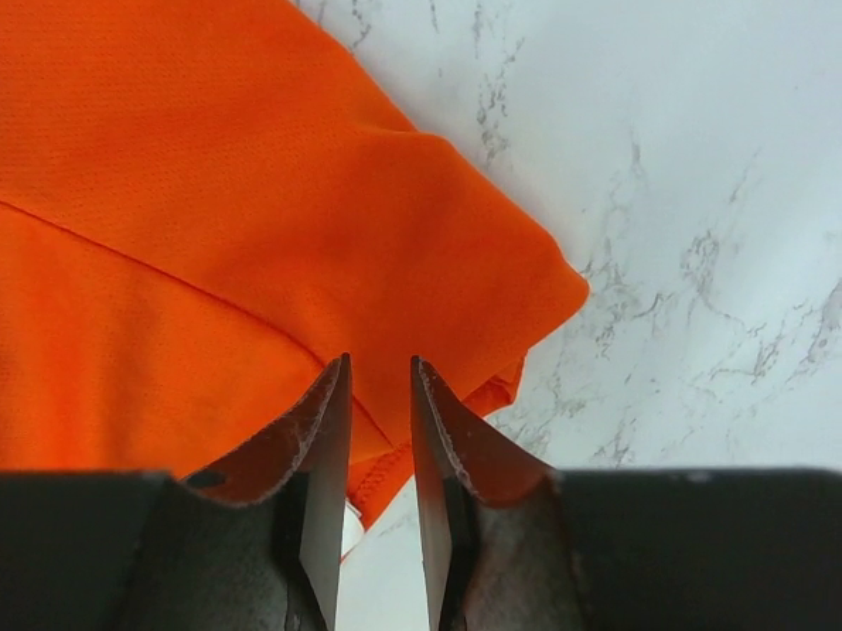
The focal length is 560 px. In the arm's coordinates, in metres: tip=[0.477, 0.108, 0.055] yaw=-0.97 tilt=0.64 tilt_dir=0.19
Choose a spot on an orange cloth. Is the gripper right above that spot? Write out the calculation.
Orange cloth: at (188, 210)
Going straight down, the gripper lands at: (353, 336)
Gap right in the picture: about -0.046 m
Gap up in the picture: about 0.042 m
Picture right, in the arm's axes = (cos(yaw), sin(yaw)) = (cos(-0.97), sin(-0.97)) = (0.565, -0.825)
Picture up, in the arm's axes = (-sin(yaw), cos(yaw)) = (0.825, 0.565)
Move = gap right * picture right + gap up * picture up = -0.046 * (0.565, -0.825) + 0.042 * (0.825, 0.565) = (0.009, 0.062) m
Target = tip + move = (0.477, 0.108) + (0.009, 0.062) = (0.486, 0.170) m
Distance to move = sqrt(0.009^2 + 0.062^2) = 0.063 m
Lined up (within 0.02 m)? 0.063 >= 0.02, so no
